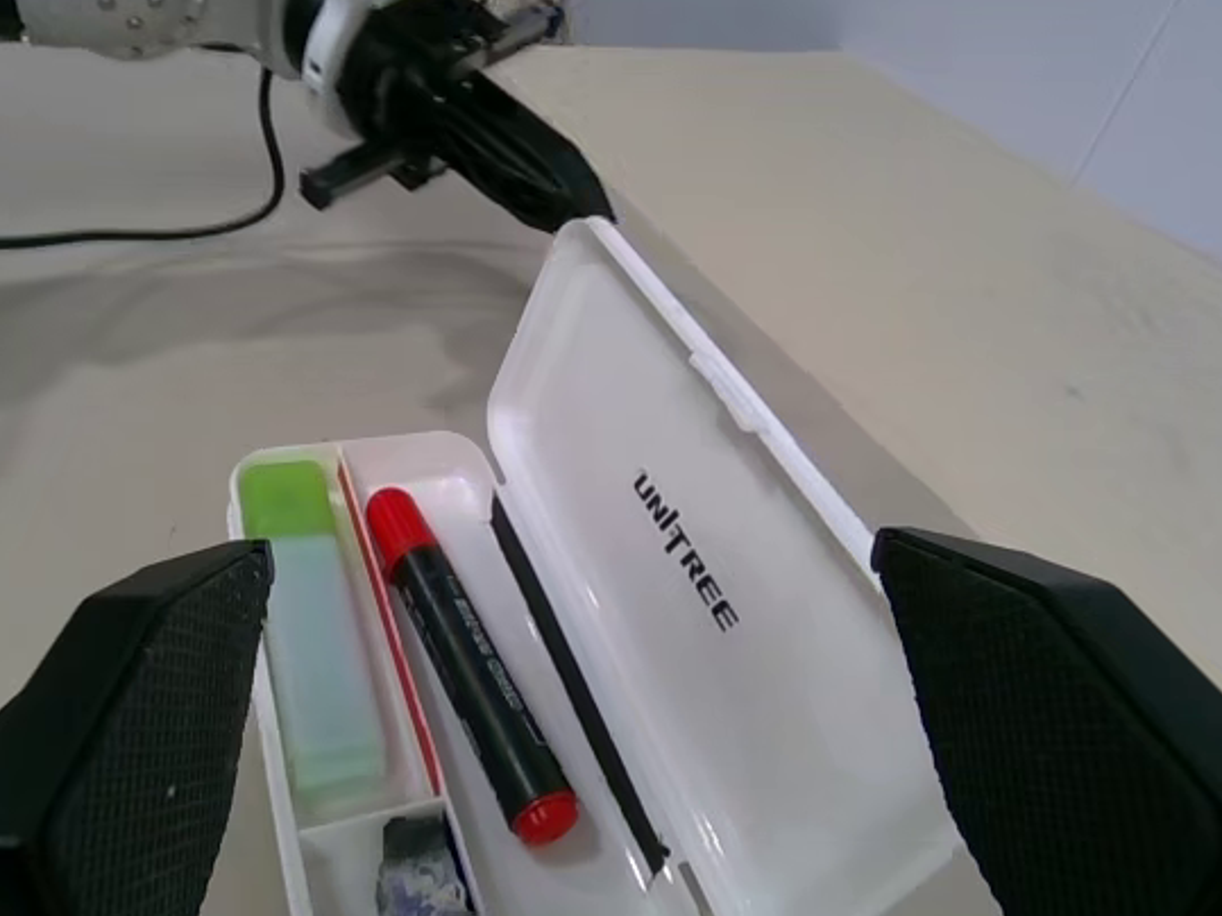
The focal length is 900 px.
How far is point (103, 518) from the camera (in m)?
0.287
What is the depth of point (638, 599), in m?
0.256
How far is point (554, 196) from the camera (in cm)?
30.3
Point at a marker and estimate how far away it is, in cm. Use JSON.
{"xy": [524, 774], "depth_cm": 22.0}
